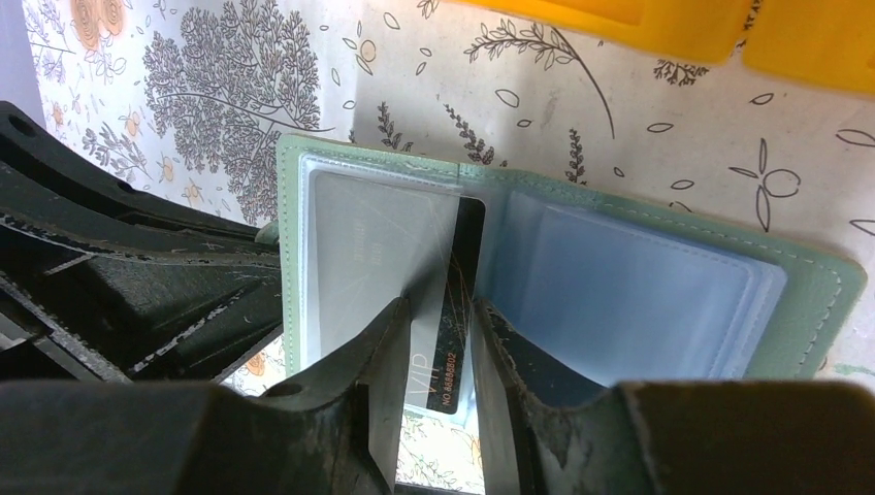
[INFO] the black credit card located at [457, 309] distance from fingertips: 0.007m
